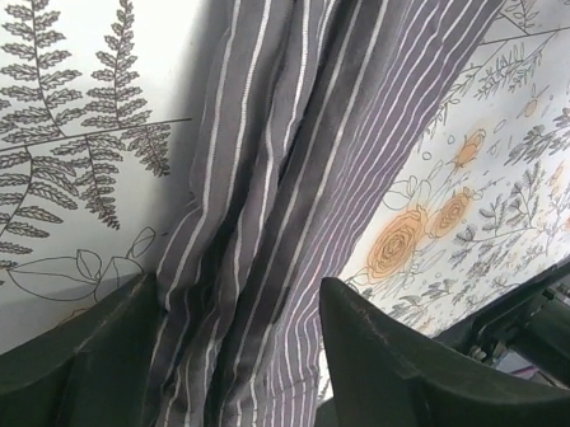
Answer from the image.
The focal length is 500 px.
Query: From the tips of the fingers, how far forward along the approach axis is the striped cloth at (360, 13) (cm)?
Result: Still 3.9 cm.
Query: By how much, and which way, is the striped cloth off to the side of the gripper (cm)?
Result: I'd say 3.1 cm to the right.
